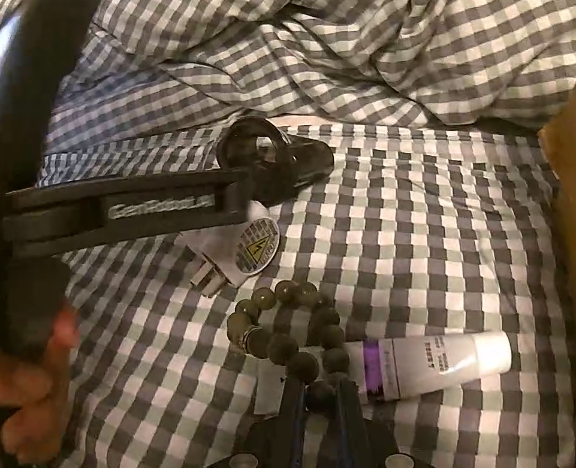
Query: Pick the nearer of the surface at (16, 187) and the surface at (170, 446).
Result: The surface at (16, 187), I think.
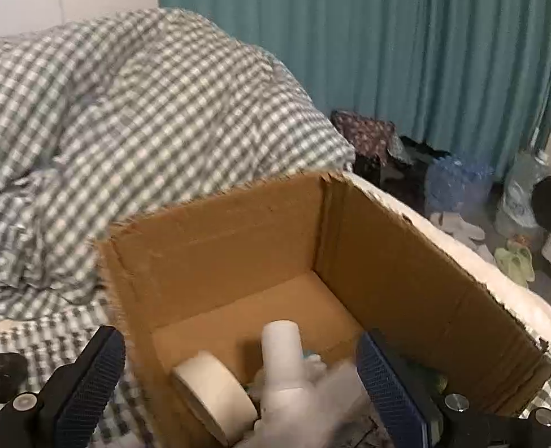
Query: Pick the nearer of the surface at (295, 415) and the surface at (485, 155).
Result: The surface at (295, 415), I think.
